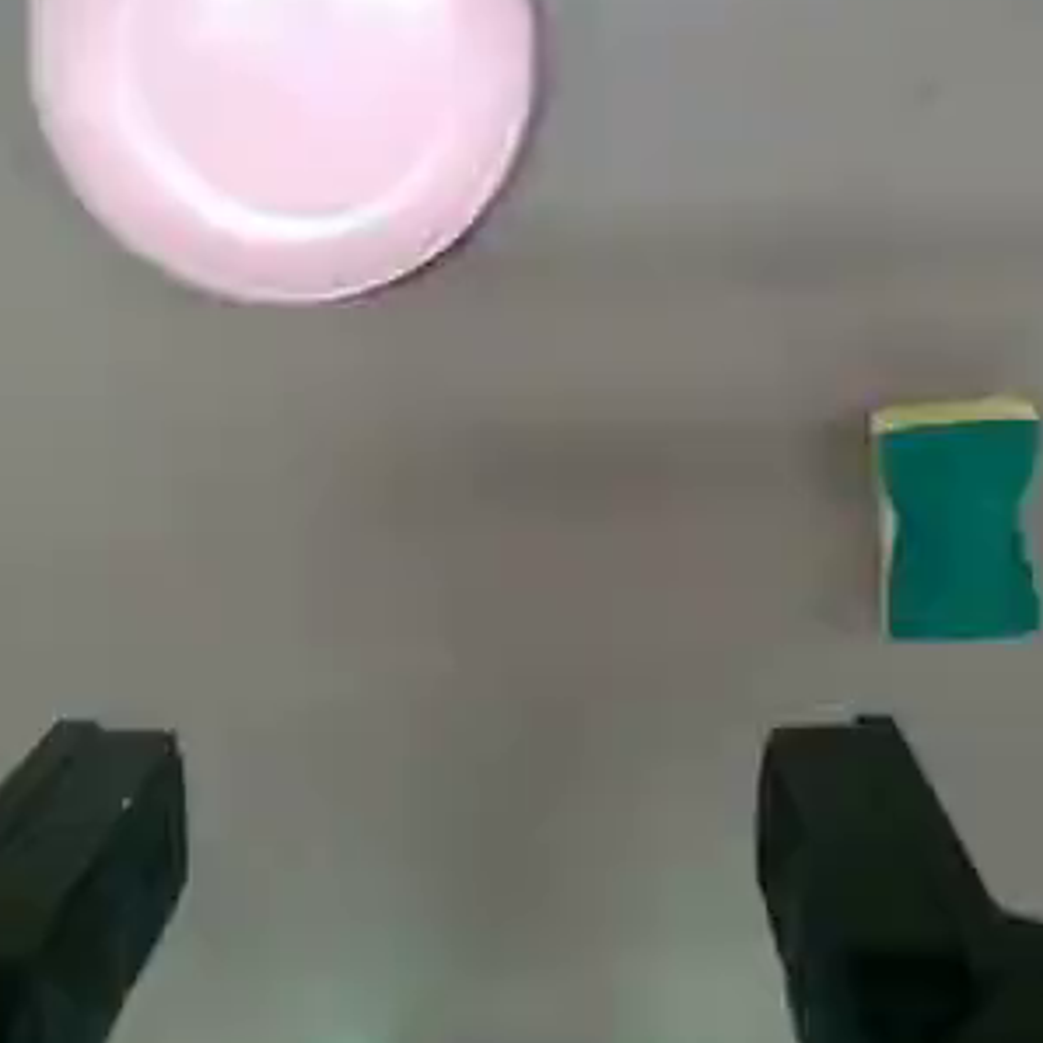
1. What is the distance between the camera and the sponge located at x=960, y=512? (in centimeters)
57.6 cm
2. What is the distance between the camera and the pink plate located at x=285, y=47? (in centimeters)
55.8 cm
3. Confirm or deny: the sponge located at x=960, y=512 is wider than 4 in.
no
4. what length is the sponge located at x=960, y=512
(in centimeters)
10.5 cm
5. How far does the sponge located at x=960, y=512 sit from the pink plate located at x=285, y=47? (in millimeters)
345 mm
